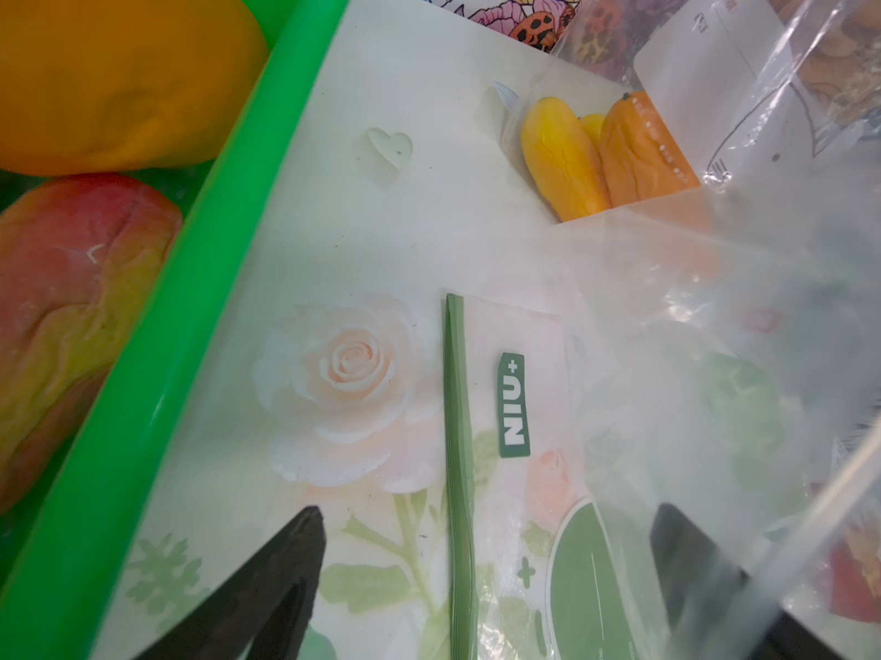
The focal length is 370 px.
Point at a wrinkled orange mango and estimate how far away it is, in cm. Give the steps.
Pixel: (645, 166)
Edges: (601, 155), (672, 138)
Size in the image = sqrt((672 - 601)^2 + (155 - 138)^2) = 73 px
Actual size: about 5.3 cm
Distance from the camera = focal length * actual size / size in the image = 370 * 5.3 / 73 = 26.9 cm
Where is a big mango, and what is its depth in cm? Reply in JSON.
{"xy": [72, 251], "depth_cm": 12.7}
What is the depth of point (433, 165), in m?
0.296
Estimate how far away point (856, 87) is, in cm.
21.9
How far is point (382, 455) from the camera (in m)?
0.206
